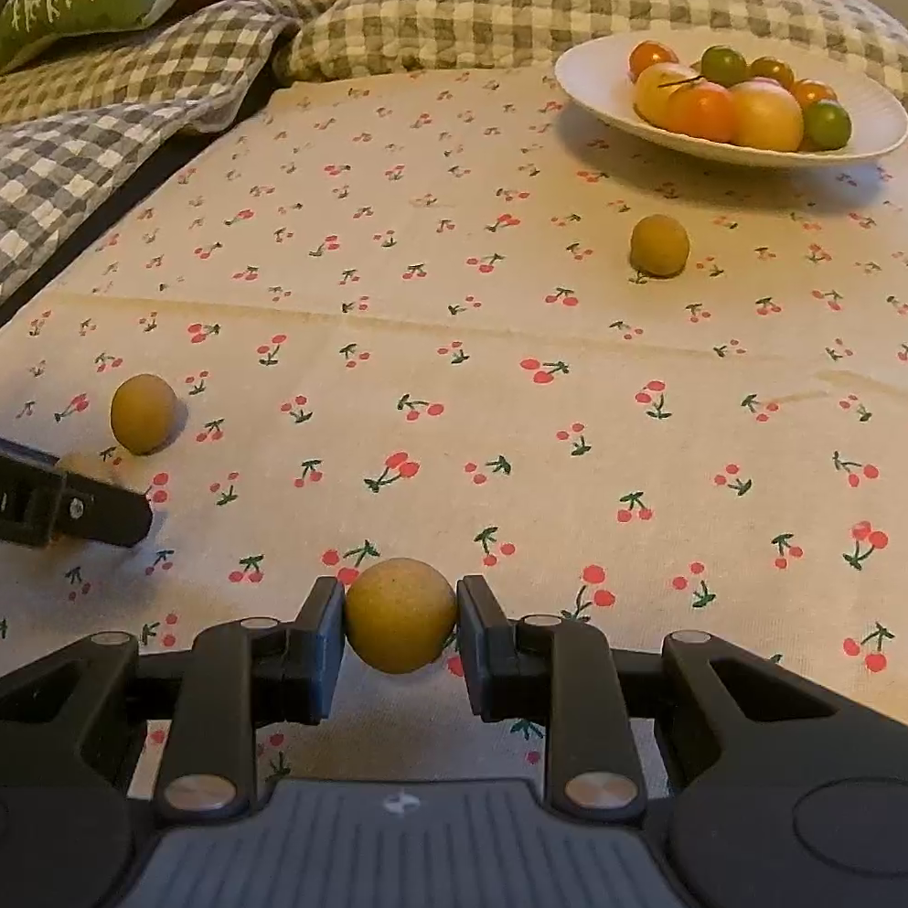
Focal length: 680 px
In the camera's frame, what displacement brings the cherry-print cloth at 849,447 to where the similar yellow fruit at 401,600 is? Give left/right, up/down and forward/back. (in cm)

15.0 centimetres left; 2.9 centimetres down; 6.0 centimetres back.

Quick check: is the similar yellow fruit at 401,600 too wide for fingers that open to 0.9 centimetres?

Yes.

